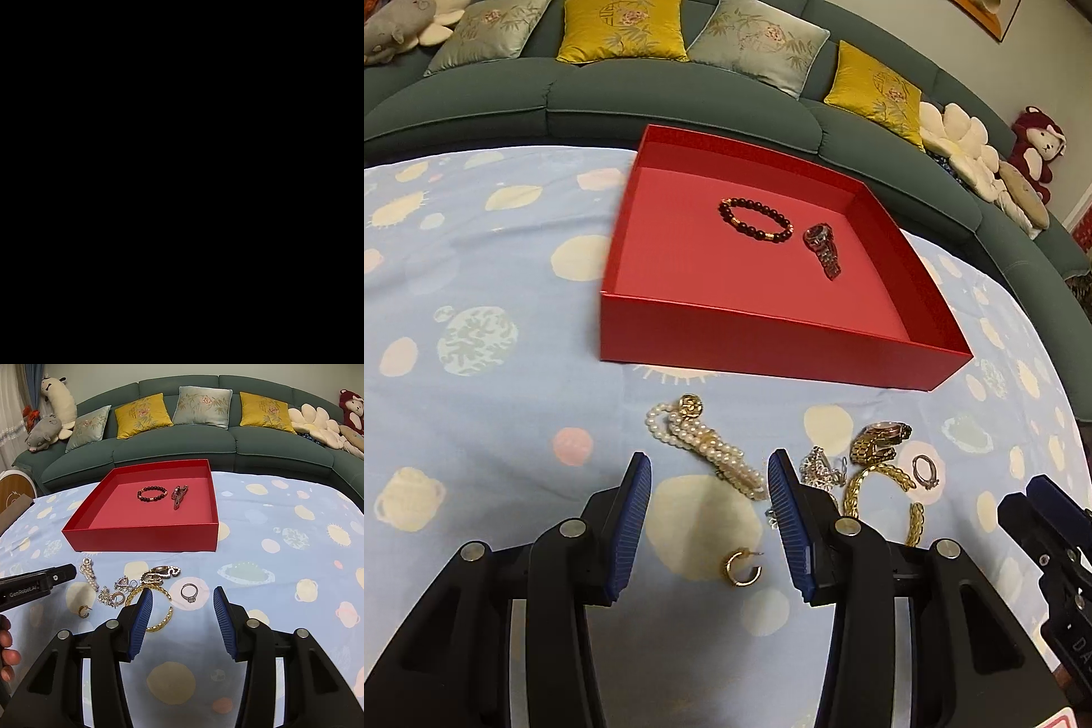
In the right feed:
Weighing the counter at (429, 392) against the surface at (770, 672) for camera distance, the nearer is the surface at (770, 672).
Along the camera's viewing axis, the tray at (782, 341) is 17.1 cm out.
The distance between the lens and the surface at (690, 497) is 14.9 cm.
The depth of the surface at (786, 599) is 13.2 cm.
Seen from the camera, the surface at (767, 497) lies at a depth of 15.8 cm.
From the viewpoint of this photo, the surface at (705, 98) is 65.7 cm away.
